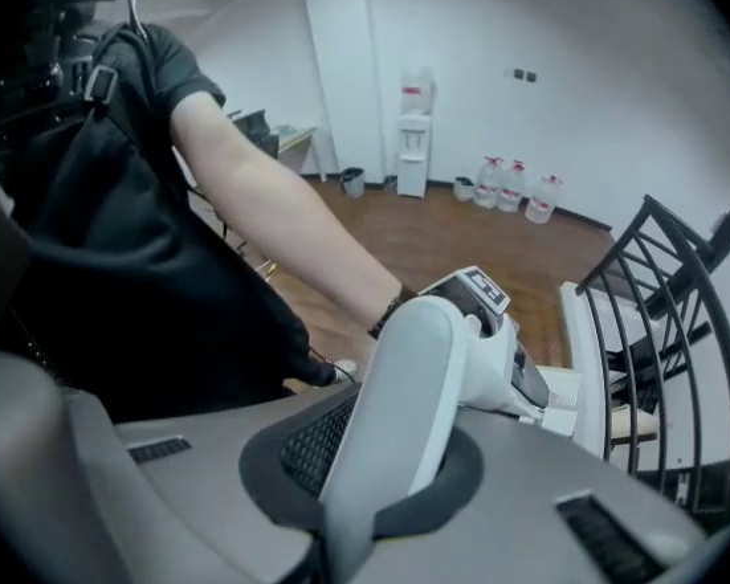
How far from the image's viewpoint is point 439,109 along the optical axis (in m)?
1.434

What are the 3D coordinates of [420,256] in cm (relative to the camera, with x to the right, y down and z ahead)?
(45.2, -29.0, 157.1)

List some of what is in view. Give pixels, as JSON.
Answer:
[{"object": "thick grey handle", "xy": [399, 388]}]

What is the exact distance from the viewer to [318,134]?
1.998m

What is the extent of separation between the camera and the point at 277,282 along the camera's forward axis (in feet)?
5.124

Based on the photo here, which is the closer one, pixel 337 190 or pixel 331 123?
pixel 331 123

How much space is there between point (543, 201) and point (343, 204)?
7.031 ft

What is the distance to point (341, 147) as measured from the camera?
189.1 cm

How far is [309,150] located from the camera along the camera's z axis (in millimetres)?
2218

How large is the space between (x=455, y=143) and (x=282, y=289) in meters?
2.199

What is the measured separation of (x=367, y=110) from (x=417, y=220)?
3.957 feet

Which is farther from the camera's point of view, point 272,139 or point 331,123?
point 331,123

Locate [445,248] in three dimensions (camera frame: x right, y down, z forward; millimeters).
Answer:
(681, -366, 1589)

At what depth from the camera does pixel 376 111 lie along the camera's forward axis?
4.933ft

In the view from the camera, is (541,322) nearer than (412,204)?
Yes

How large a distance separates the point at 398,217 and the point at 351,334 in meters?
1.255

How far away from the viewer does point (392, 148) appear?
6.174ft

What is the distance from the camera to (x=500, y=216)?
1769mm
